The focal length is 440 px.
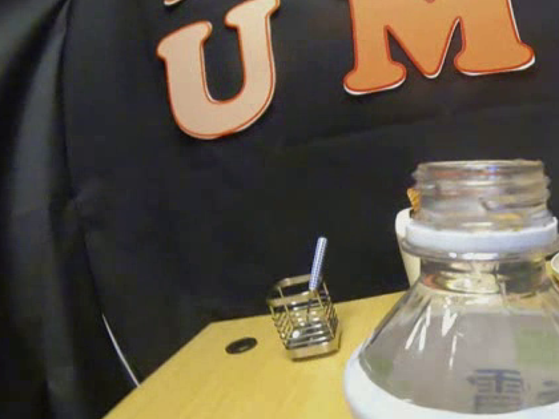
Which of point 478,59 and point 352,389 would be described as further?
point 478,59

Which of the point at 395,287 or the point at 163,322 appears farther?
the point at 163,322

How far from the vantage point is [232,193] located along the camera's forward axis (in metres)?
0.856

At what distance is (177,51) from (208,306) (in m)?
0.607

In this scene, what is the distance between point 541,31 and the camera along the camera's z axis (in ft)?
2.050

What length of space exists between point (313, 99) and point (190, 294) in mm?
515

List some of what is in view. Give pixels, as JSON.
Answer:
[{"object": "wire holder", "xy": [304, 317]}]

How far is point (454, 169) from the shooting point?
3.13 inches

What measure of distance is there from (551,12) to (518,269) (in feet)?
2.656

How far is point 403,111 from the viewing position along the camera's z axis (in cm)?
71.8

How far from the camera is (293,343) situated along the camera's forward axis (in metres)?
0.490

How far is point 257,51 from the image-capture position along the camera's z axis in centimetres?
81.0

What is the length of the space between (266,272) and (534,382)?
79.5cm

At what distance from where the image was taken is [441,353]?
7.5 centimetres

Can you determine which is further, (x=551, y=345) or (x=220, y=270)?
(x=220, y=270)

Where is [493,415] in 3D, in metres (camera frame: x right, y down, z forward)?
(0.034, 0.043, 0.063)

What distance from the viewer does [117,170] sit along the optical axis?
0.953m

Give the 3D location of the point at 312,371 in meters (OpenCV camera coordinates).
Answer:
(0.023, 0.199, 0.452)
